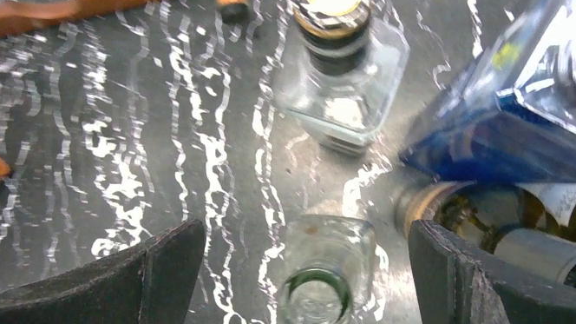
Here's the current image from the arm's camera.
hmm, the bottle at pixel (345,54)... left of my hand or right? right
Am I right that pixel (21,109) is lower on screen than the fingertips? no
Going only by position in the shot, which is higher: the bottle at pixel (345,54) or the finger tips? the bottle at pixel (345,54)
